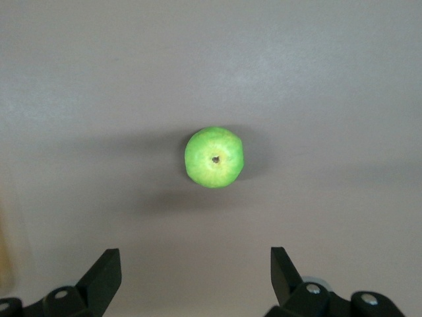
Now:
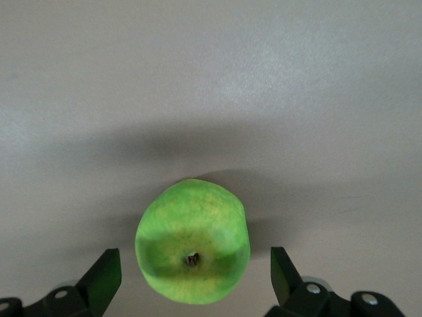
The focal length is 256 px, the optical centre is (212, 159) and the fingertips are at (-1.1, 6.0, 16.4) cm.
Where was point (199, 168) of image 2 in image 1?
[218, 121]
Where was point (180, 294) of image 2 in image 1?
[208, 176]
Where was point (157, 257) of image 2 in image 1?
[198, 156]
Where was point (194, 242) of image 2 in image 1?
[218, 150]
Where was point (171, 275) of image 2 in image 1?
[204, 166]
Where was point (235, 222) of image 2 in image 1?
[238, 144]
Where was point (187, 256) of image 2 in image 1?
[214, 157]
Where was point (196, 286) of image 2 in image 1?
[216, 172]
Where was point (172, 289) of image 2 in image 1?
[204, 173]
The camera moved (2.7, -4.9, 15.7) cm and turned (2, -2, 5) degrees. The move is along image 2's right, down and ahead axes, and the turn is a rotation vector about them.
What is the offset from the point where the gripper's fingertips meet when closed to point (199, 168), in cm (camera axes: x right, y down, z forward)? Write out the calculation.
In image 1: (218, 121)
Lens distortion: small
Corrected for the turn = (218, 121) rotated by (-2, 2, -5) degrees = (224, 129)
Parallax in y = 129 - 168 = -39 px
Pixels from centre = 129 - 159 = -30 px
Depth = (focal length * move down - pixels from centre * move ahead) / parallax = (256 * (-4.9) - (-30) * 15.7) / (-39) = (-1254.4 - (-471)) / (-39) = -783.4 / (-39) = 20.1 cm
Right of the camera = (x - centre x) * depth / focal length = (199 - 212) * 20.1 / 256 = -1.0 cm
Down from the camera = (y - centre y) * depth / focal length = (168 - 159) * 20.1 / 256 = 0.7 cm
From the fingertips = (right, down, depth) - fingertips = (-1.0, 0.7, 20.1) - (-1.1, 6.0, 16.4) = (0.1, -5.3, 3.7) cm
Between the fingers? no
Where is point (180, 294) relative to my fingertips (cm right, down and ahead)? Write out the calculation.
In image 1: (208, 176)
Lens distortion: small
Corrected for the turn = (208, 176) rotated by (-2, 2, -5) degrees = (219, 185)
Parallax in y = 185 - 294 = -109 px
Pixels from centre = 185 - 159 = 26 px
Depth = (focal length * move down - pixels from centre * move ahead) / parallax = (256 * (-4.9) - 26 * 15.7) / (-109) = (-1254.4 - 408.2) / (-109) = -1662.6 / (-109) = 15.3 cm
Right of the camera = (x - centre x) * depth / focal length = (180 - 212) * 15.3 / 256 = -1.9 cm
Down from the camera = (y - centre y) * depth / focal length = (294 - 159) * 15.3 / 256 = 8.1 cm
From the fingertips = (right, down, depth) - fingertips = (-1.9, 8.1, 15.3) - (-1.1, 6.0, 16.4) = (-0.8, 2.1, -1.1) cm
Between the fingers? no
